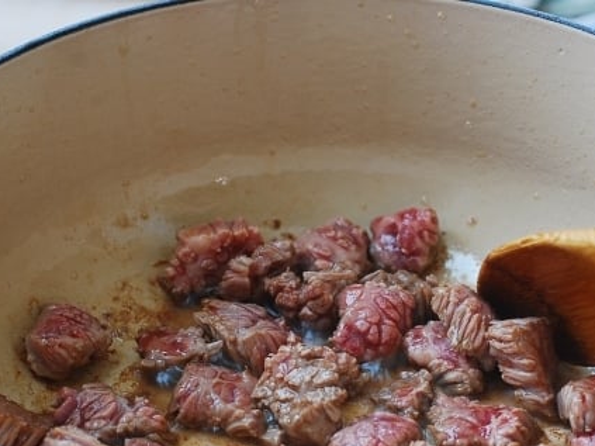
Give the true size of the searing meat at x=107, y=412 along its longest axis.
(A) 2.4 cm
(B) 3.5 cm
B
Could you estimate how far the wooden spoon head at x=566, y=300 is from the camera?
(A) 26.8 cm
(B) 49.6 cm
B
